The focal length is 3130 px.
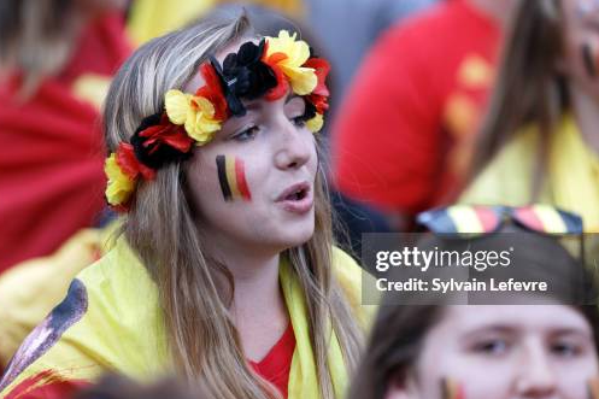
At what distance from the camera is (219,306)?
5477 mm

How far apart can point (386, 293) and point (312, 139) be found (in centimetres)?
76

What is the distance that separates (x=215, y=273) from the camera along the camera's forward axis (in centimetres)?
560

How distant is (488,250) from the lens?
4872mm

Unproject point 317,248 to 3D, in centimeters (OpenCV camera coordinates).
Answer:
(3, 9, 583)

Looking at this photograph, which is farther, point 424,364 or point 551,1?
point 551,1

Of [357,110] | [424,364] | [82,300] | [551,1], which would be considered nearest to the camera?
[424,364]

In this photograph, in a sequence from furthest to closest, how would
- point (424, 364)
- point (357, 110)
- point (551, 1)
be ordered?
point (357, 110), point (551, 1), point (424, 364)

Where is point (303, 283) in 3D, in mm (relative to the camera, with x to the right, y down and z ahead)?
(7, 155, 5751)

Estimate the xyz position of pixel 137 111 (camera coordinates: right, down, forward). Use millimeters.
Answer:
(-288, -157, 5589)

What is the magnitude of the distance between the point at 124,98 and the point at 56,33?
4.49m

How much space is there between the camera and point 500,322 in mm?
4552

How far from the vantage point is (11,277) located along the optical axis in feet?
24.6

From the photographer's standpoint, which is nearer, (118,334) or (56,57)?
(118,334)

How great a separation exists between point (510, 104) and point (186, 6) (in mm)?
2931

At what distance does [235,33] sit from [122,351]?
68cm

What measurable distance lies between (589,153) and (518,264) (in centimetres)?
420

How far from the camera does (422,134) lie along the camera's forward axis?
431 inches

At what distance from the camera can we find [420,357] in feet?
15.2

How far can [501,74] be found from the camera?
31.0 ft

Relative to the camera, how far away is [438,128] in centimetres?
1098

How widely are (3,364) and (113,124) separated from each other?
1.28 metres

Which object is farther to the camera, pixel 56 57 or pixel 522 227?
pixel 56 57
